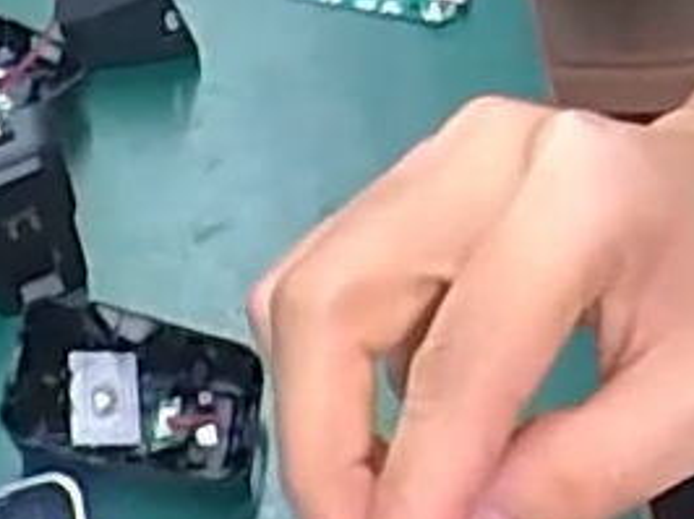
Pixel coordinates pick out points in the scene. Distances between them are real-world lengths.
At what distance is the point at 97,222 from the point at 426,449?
26.2cm

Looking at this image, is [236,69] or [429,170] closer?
[429,170]

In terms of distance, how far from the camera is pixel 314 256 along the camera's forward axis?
241 millimetres

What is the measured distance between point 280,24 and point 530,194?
0.296m

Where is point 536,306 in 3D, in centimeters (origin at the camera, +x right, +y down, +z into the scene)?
(2.9, 0.7, 23.4)

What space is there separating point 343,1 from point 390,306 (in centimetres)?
29.9

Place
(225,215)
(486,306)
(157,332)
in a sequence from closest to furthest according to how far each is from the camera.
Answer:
(486,306)
(157,332)
(225,215)

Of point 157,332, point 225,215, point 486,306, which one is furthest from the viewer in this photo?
point 225,215

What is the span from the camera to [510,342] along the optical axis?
0.232 m

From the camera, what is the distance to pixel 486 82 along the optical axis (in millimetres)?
513

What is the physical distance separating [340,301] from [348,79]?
0.280m

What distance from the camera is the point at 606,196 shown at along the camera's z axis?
0.784ft

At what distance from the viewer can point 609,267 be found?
0.242 meters

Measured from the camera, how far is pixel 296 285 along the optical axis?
0.790ft

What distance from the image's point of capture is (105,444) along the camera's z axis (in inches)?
16.44

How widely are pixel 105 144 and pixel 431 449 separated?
0.289m

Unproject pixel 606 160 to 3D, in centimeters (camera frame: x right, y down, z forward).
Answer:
(4.1, -1.6, 24.1)

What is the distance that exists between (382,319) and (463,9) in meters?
0.296

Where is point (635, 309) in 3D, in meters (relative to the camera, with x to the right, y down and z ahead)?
(0.048, 0.008, 0.252)

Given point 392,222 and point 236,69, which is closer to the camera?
point 392,222

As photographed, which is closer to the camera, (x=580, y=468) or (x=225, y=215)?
(x=580, y=468)

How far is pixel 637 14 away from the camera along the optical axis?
1.529 m

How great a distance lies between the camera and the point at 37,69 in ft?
1.614
